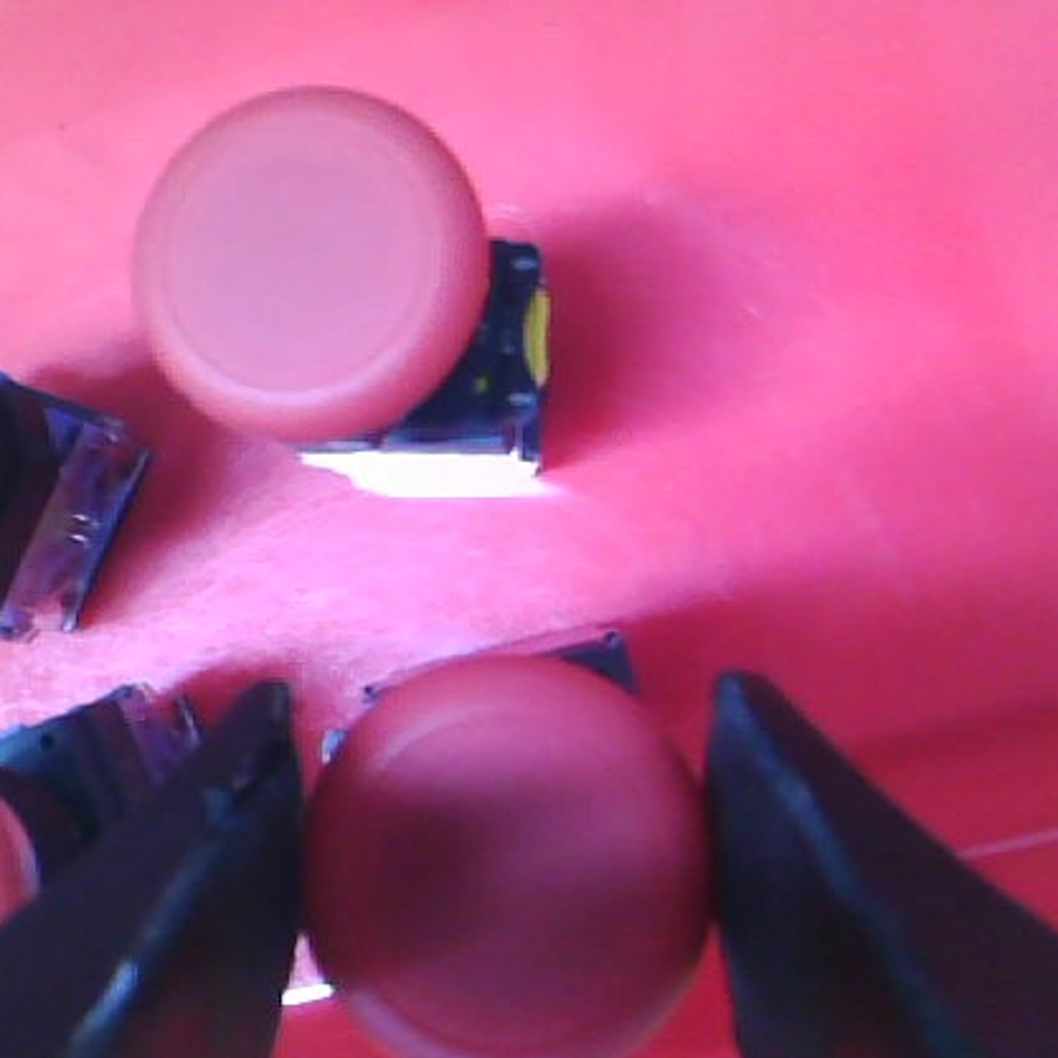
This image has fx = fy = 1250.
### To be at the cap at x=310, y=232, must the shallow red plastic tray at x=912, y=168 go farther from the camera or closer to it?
closer

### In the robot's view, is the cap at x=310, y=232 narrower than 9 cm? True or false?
True

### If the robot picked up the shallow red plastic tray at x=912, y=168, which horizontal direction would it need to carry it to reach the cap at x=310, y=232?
left

